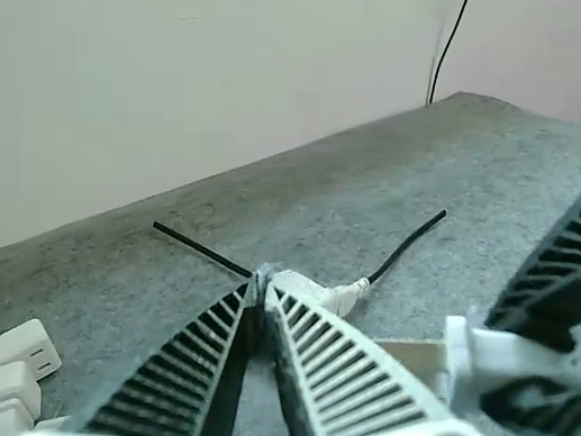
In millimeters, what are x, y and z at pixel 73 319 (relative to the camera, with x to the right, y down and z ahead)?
(-142, 67, 335)

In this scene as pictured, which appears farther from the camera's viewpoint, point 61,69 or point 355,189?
point 355,189

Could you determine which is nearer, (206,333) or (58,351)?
(206,333)

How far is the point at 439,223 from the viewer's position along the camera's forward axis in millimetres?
426

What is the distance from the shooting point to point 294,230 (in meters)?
0.423

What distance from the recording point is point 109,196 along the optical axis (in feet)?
1.507

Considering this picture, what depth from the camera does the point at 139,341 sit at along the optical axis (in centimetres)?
31.4

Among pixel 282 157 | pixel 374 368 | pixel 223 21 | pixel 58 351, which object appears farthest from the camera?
pixel 282 157

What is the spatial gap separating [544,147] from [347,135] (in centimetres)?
21.8

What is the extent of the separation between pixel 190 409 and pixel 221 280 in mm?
279

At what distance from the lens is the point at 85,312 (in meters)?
0.341

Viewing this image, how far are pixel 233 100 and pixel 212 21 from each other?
0.246ft

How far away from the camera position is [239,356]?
0.370ft

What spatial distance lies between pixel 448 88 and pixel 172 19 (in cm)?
40.2

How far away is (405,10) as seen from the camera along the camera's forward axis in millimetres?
586

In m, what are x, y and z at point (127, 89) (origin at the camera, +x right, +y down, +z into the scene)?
(-0.139, -0.110, 0.435)

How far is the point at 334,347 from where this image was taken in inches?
3.96
